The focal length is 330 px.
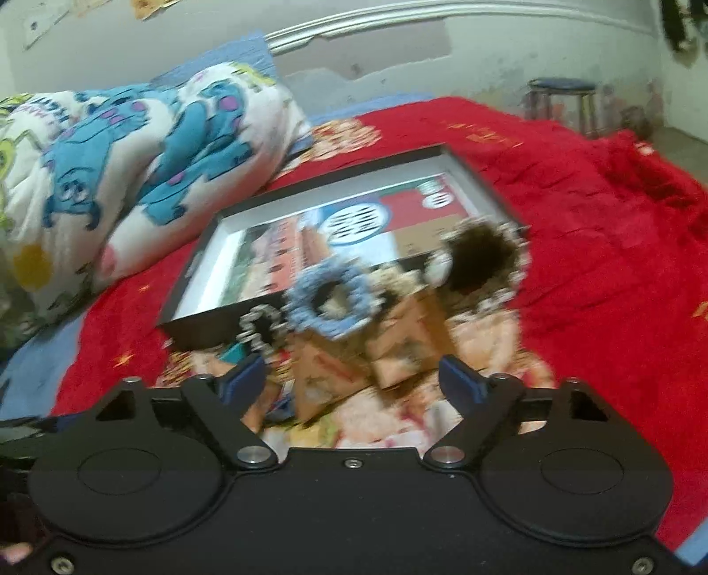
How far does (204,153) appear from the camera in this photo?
46.4cm

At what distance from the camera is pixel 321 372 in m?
0.197

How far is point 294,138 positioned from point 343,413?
23.85 inches

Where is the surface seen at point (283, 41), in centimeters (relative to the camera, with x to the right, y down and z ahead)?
(-26.2, -90.5, 100.6)

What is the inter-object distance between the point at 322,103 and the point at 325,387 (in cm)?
124.7

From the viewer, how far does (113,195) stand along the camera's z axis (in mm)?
425

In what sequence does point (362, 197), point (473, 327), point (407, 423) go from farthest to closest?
point (362, 197) → point (473, 327) → point (407, 423)

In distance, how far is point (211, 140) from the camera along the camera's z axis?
463 mm

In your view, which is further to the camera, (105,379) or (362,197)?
(362,197)

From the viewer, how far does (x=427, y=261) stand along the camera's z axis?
0.232 meters

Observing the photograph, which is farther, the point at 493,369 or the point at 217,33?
the point at 217,33

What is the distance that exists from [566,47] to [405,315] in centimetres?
197.1

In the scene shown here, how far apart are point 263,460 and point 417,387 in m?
0.158

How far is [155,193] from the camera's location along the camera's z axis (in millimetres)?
463

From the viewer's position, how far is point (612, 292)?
0.189 metres

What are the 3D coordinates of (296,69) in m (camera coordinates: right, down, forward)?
(-0.215, -0.811, 1.083)

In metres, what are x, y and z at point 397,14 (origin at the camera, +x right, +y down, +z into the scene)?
(0.184, -1.074, 1.018)

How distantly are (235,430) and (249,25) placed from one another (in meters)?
1.374

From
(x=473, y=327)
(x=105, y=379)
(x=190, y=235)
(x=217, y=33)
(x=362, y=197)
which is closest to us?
(x=473, y=327)

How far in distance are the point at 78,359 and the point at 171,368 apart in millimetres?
190

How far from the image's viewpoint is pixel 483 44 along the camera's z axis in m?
1.133

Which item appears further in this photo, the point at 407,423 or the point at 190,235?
the point at 190,235

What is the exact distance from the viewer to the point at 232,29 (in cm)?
92.9
